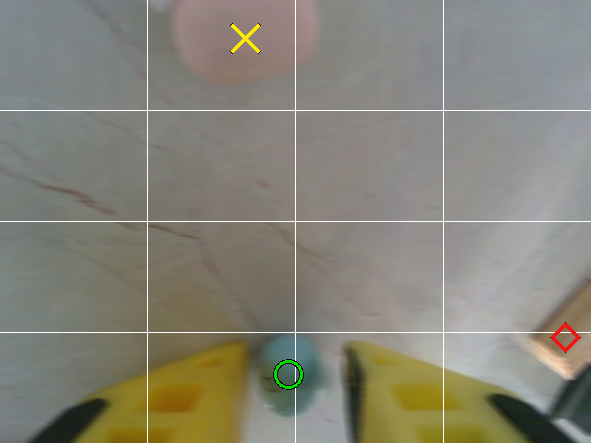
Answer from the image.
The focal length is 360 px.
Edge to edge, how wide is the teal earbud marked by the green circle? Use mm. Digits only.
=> 15
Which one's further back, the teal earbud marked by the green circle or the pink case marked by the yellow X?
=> teal earbud
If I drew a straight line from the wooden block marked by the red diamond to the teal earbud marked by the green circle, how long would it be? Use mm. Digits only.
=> 142
